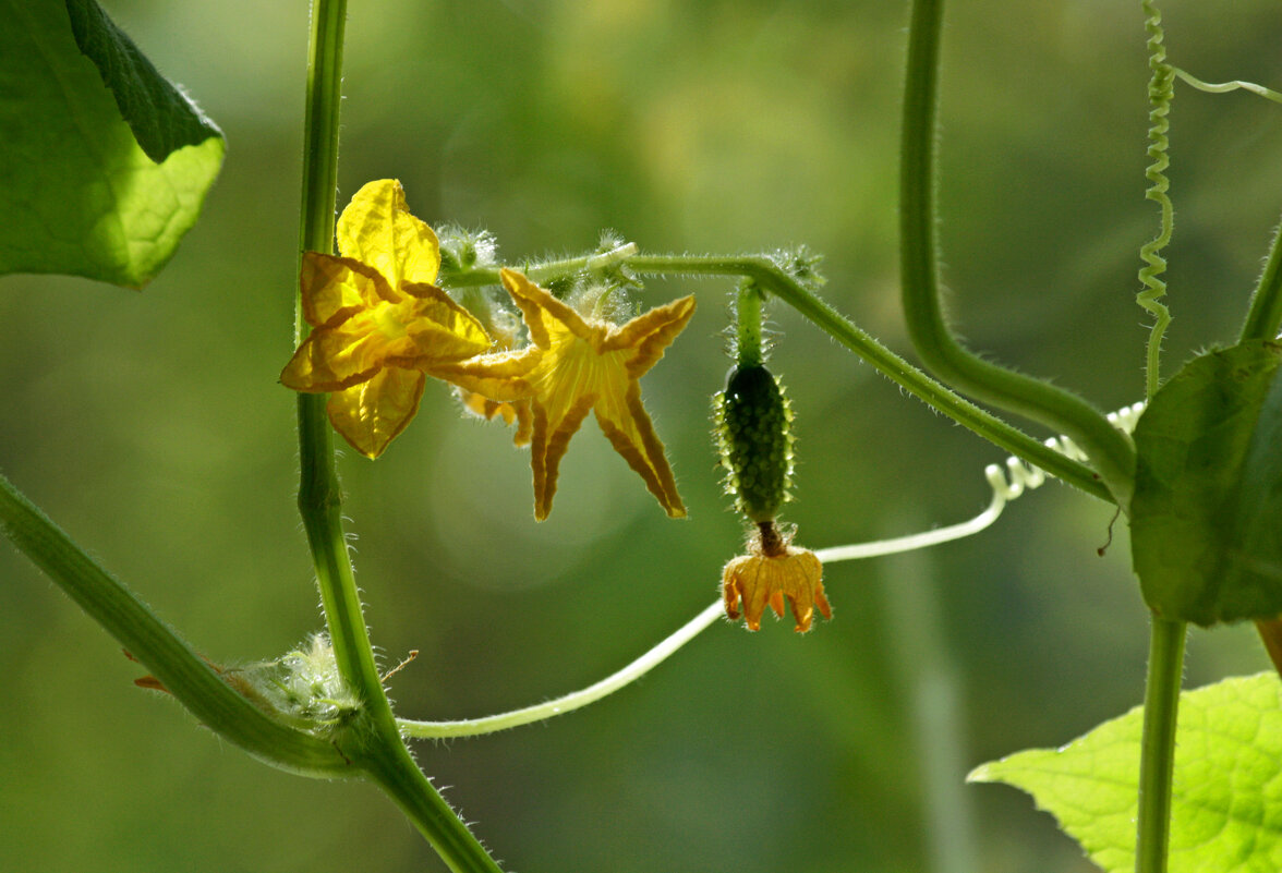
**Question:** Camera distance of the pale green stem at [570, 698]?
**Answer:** 25.8 centimeters

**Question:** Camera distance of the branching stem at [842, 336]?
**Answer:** 21.0 centimeters

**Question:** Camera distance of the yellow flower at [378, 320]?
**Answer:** 21.4 centimeters

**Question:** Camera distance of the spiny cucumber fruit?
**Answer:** 22.1 centimeters

